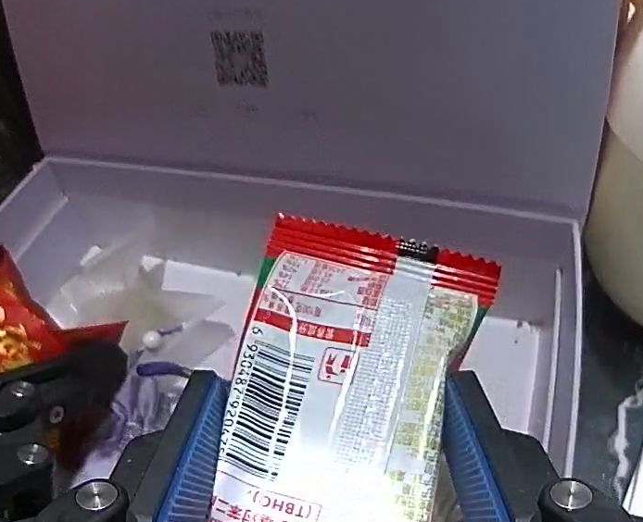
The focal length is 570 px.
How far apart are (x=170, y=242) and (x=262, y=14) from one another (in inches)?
4.61

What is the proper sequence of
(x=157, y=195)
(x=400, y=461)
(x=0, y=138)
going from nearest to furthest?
(x=400, y=461) < (x=157, y=195) < (x=0, y=138)

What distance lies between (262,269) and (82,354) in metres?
0.063

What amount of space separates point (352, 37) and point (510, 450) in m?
0.119

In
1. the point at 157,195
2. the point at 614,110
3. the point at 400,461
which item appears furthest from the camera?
the point at 157,195

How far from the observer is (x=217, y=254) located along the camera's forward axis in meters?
0.239

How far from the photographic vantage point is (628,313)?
0.625 ft

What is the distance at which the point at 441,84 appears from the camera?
0.156 meters

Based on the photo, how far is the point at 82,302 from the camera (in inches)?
7.77

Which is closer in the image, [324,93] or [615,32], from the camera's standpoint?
[615,32]

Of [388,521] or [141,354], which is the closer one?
[388,521]

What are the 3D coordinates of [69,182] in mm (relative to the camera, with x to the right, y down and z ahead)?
(-114, -34, 239)

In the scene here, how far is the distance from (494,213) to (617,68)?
6.3 centimetres

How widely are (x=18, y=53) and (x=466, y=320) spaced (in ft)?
0.669

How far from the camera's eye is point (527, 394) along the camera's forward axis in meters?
0.186

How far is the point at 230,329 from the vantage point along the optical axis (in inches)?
8.80

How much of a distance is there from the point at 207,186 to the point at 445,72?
10.1 centimetres

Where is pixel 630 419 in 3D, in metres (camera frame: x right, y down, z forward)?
(0.108, 0.057, 0.175)

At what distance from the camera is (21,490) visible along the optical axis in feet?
0.317

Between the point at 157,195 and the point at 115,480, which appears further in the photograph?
the point at 157,195

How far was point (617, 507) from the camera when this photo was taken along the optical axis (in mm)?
71

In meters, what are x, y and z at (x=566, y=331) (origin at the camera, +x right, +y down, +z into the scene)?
(0.071, 0.021, 0.154)

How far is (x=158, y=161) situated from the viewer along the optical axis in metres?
0.214
